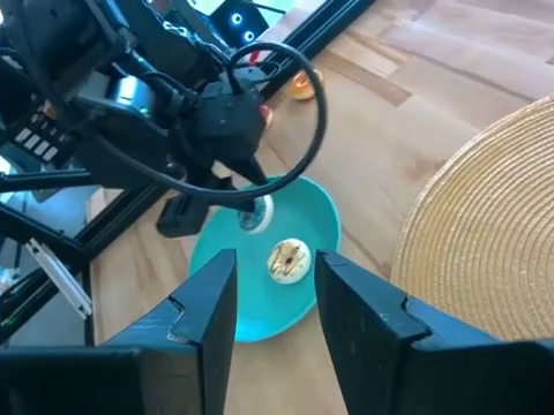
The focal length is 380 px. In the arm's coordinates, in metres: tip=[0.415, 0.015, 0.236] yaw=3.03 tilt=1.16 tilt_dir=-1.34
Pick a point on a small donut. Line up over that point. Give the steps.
Small donut: pixel (289, 261)
Where the gripper would land: (476, 408)
Offset right in the image ≈ -0.120 m
Offset up in the image ≈ 0.148 m
Image right, in the arm's axes = (cos(yaw), sin(yaw)) = (cos(3.03), sin(3.03)) = (-0.994, 0.111)
Image up, in the arm's axes = (-sin(yaw), cos(yaw)) = (-0.111, -0.994)
Move = offset right * image right + offset up * image up = -0.120 * (-0.994, 0.111) + 0.148 * (-0.111, -0.994) = (0.103, -0.160) m
Target = tip + move = (0.415, 0.015) + (0.103, -0.160) = (0.518, -0.145) m
Length of the move = sqrt(0.103^2 + (-0.160)^2) = 0.190 m
Lined up to begin with (within 0.02 m)? 0.190 >= 0.02, so no
